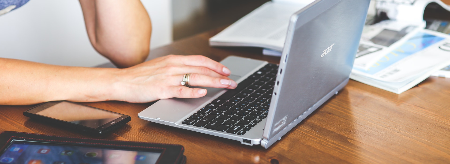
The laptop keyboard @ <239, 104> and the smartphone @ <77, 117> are 21 cm apart.
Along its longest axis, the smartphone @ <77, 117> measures 13 cm.
